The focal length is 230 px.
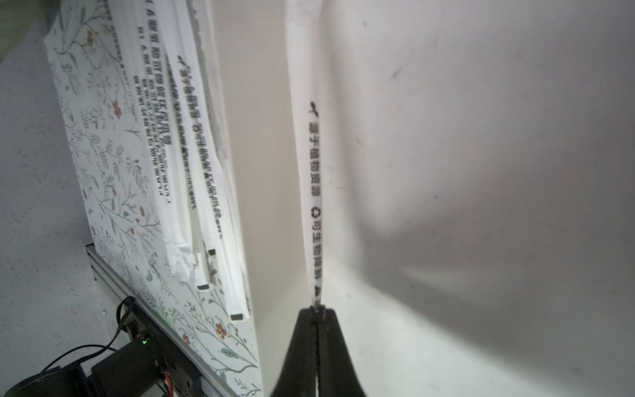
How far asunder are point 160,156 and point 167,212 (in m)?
0.045

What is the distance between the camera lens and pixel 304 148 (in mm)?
82

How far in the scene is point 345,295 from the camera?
4.61 inches

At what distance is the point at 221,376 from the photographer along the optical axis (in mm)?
239

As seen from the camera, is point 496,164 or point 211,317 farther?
point 211,317

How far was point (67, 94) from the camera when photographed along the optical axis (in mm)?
318

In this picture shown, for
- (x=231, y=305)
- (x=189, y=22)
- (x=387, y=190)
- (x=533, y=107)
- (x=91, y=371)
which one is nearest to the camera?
(x=533, y=107)

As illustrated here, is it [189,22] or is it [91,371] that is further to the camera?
[91,371]

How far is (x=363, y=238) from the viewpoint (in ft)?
0.338

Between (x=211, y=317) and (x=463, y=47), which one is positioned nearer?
(x=463, y=47)

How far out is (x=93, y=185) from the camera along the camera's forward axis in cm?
34.5

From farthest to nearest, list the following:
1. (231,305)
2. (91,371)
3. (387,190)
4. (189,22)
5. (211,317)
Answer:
(91,371) → (211,317) → (231,305) → (189,22) → (387,190)

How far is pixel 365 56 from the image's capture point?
82 millimetres

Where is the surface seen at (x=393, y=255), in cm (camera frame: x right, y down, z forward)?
(3.3, 2.3, 9.8)

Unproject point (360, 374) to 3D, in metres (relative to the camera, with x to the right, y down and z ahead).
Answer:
(0.024, 0.091, 0.126)

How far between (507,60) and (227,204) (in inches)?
5.88

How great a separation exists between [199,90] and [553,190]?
6.72 inches

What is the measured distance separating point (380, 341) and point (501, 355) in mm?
48

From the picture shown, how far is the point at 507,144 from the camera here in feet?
0.228

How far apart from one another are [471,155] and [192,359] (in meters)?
0.339

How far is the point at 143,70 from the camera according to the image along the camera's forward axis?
16.7cm

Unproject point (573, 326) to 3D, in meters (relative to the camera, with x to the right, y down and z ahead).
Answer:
(0.081, 0.038, 0.072)

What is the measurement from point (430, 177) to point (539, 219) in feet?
0.108
